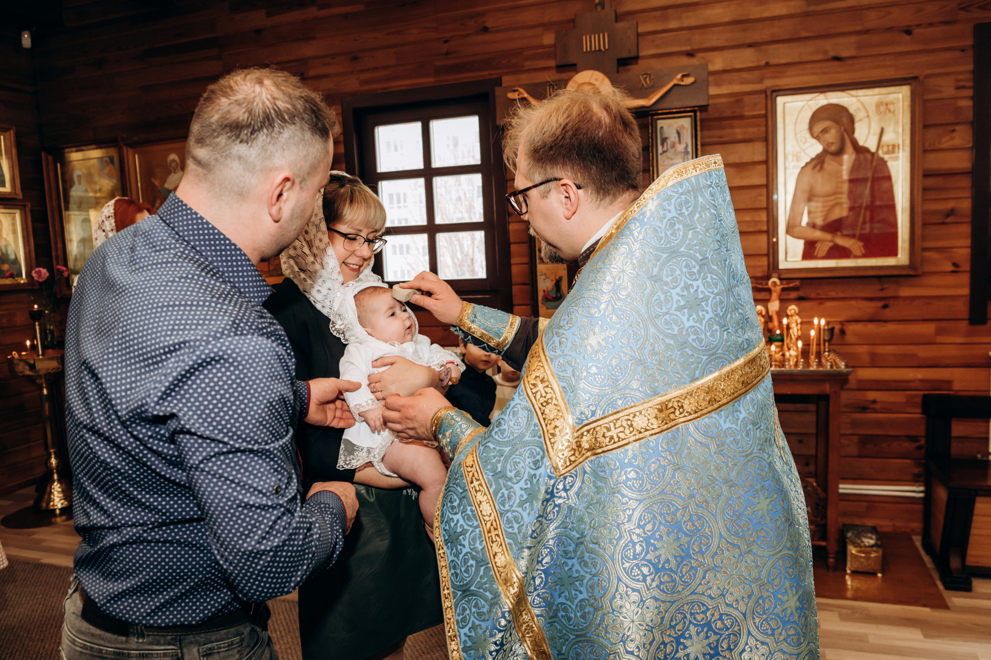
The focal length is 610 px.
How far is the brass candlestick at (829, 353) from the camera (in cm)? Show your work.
Edge pixels: (833, 326), (833, 369)
Real size ~ 24.3 cm
Size in pixels = 369 - 326 = 43 px
Depth = focal length * real size / size in pixels = 610 * 24.3 / 43 = 344.7 cm
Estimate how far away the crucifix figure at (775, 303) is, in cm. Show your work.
Edge pixels: (774, 274), (774, 331)
Real size ~ 34.0 cm
Size in pixels = 331 - 274 = 57 px
Depth = focal length * real size / size in pixels = 610 * 34.0 / 57 = 363.9 cm
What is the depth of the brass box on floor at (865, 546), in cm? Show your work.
Edge pixels: (862, 525), (862, 572)
Real size ~ 25.7 cm
Size in pixels = 572 - 525 = 47 px
Depth = focal length * real size / size in pixels = 610 * 25.7 / 47 = 333.6 cm
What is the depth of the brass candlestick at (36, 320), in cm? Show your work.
Edge pixels: (37, 305), (37, 355)
Real size ~ 38.1 cm
Size in pixels = 355 - 305 = 50 px
Depth = focal length * real size / size in pixels = 610 * 38.1 / 50 = 464.8 cm
